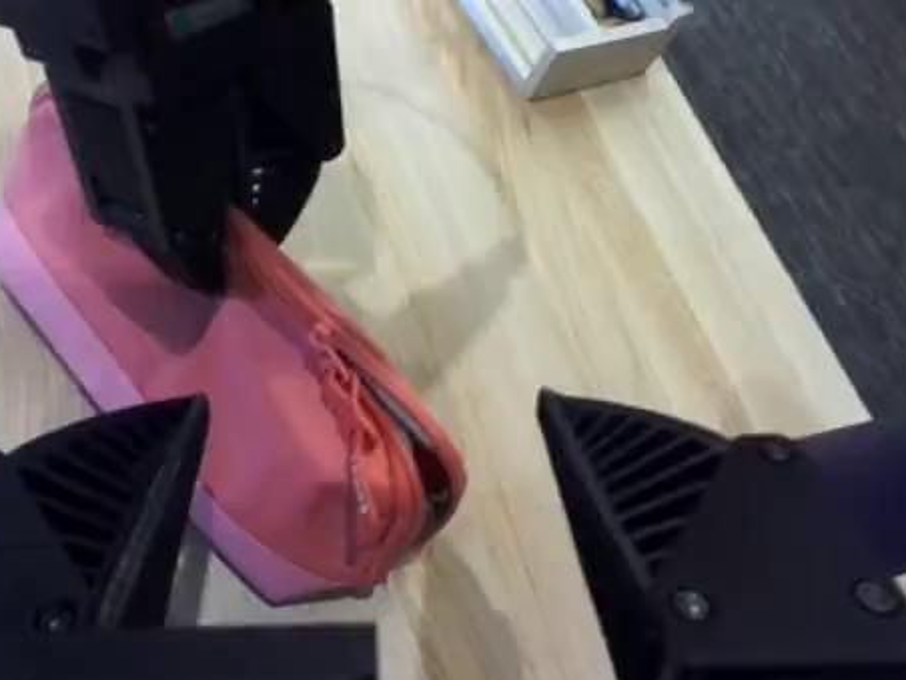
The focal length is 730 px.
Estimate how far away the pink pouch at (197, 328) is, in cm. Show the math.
Actual span: about 21.1 cm
Opposite edges: (28, 122), (393, 567)
Apparent span = sqrt((393 - 28)^2 + (567 - 122)^2) = 576 px
Distance = focal length * actual span / apparent span = 730 * 21.1 / 576 = 26.7 cm
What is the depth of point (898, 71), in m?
2.303
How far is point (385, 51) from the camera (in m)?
0.449
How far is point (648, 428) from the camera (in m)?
0.157
